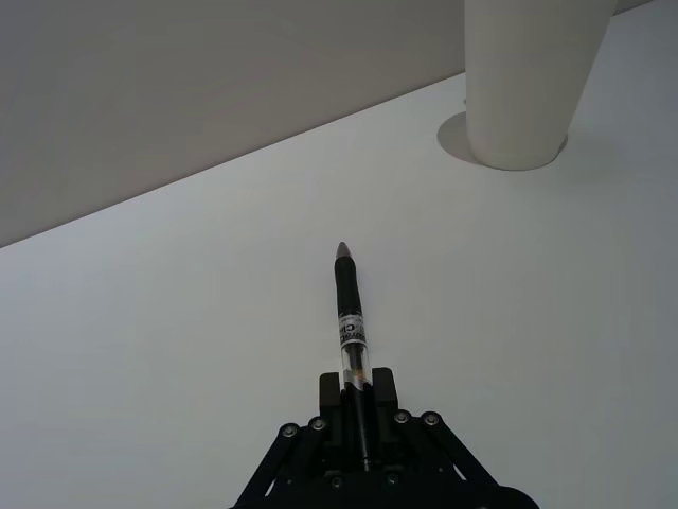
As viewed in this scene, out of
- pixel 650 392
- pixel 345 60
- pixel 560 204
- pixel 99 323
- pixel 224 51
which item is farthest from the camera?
pixel 345 60

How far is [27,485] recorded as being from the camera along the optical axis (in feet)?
0.615

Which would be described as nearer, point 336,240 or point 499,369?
point 499,369

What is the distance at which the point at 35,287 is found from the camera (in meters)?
0.272

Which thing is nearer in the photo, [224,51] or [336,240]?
[336,240]

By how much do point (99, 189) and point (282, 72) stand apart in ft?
0.570

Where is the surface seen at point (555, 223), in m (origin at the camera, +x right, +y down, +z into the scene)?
(0.138, -0.016, 0.267)

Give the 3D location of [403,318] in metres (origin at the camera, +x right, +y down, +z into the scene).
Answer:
(0.034, 0.038, 0.225)

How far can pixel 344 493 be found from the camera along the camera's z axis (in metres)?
0.117

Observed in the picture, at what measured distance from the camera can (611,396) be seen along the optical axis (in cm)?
19.7

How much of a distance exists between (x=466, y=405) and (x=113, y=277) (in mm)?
227

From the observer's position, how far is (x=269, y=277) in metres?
0.258

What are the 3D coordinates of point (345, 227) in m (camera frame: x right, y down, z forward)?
(0.003, -0.014, 0.280)

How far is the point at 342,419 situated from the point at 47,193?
28.6 centimetres

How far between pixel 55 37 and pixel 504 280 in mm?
309

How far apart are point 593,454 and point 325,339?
0.135 meters

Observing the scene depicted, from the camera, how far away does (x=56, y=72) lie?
0.873 ft

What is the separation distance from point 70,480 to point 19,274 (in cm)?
15.6

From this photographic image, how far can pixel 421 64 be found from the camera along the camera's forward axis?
0.399 metres

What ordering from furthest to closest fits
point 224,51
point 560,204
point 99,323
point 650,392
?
point 224,51, point 560,204, point 99,323, point 650,392

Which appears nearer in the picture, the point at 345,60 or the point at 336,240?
the point at 336,240

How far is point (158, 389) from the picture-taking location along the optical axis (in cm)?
21.4

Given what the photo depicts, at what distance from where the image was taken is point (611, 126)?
1.091 ft
